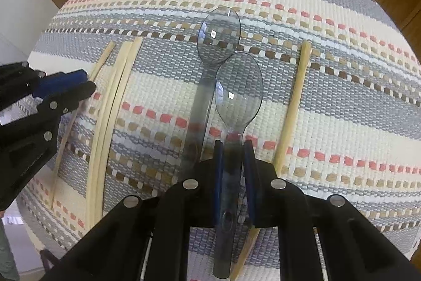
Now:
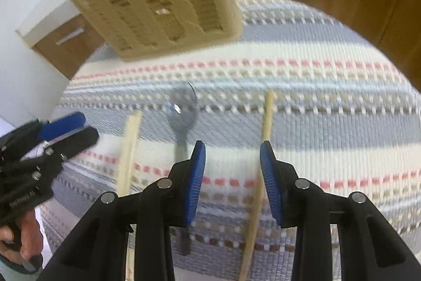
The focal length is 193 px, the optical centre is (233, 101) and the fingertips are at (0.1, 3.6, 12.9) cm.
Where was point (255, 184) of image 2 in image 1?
[275, 146]
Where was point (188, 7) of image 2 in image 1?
out of view
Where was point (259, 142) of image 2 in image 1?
[287, 96]
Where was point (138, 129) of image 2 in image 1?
[134, 58]
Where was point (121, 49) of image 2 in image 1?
out of view
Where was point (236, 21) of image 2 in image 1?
out of view
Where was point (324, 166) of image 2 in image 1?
[351, 140]
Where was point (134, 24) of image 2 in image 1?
out of view
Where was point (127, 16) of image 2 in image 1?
out of view
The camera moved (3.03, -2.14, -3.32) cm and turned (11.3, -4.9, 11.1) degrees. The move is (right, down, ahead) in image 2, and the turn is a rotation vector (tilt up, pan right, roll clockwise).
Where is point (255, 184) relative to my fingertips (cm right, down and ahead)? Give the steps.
Match in image 1: (275, 146)
Lens distortion: small
Without the rotation = (275, 146) rotated by (-11.3, 4.9, -11.1) degrees = (309, 178)
Parallax in x = 309 - 255 = 54 px
Pixels from centre = 309 - 233 = 76 px
Depth = (focal length * move right - pixels from centre * move ahead) / parallax = (193 * 3.03 - 76 * (-3.32)) / 54 = (584.79 - (-252.32)) / 54 = 837.11 / 54 = 15.5 cm
Right of the camera: about 1.8 cm
Down from the camera: about 7.2 cm
Offset = (right, down, depth) - fingertips = (1.8, 7.2, 15.5) - (0.1, 3.6, 12.9) = (1.7, 3.6, 2.6) cm
Would the fingertips close on that exact spot? no
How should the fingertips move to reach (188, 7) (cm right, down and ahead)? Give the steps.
Match in image 1: out of view, so can't triangulate
Depth: about 17.9 cm
Right of the camera: about -4.7 cm
Down from the camera: about -9.7 cm
Offset = (right, down, depth) - fingertips = (-4.7, -9.7, 17.9) - (0.1, 3.6, 12.9) = (-4.8, -13.3, 5.0) cm
Would the fingertips close on that exact spot? no
